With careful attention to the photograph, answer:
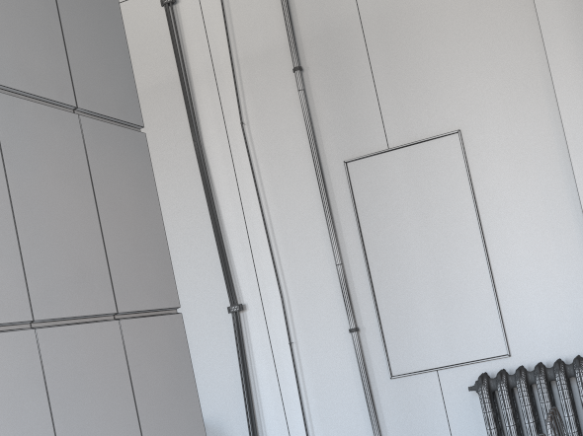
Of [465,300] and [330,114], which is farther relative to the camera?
[330,114]

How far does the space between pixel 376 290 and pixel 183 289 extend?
4.22 ft

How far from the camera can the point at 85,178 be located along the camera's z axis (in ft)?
11.2

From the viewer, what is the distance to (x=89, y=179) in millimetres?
3451

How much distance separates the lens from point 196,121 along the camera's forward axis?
5627mm

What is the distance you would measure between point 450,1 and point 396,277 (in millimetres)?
1635

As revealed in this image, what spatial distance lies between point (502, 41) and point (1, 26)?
2.89 metres

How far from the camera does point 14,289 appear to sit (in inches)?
113

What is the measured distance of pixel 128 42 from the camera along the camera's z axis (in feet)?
19.3

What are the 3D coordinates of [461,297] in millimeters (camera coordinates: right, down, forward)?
(984, 458, 4996)

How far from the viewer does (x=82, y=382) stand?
3.08 meters

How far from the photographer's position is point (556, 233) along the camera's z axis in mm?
4836

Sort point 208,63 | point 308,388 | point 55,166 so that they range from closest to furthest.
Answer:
point 55,166, point 308,388, point 208,63

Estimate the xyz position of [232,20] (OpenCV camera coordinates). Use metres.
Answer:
(-0.36, -1.24, 5.62)

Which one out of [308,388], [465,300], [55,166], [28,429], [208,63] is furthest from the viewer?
[208,63]

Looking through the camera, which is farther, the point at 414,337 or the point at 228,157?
the point at 228,157

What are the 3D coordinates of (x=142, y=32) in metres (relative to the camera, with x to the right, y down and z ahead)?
(-0.96, -1.20, 5.84)

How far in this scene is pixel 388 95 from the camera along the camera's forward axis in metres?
5.23

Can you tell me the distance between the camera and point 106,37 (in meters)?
3.86

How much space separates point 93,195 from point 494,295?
2483 millimetres

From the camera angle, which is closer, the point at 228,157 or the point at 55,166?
the point at 55,166

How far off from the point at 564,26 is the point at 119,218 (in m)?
2.66

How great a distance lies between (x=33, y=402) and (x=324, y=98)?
306 cm
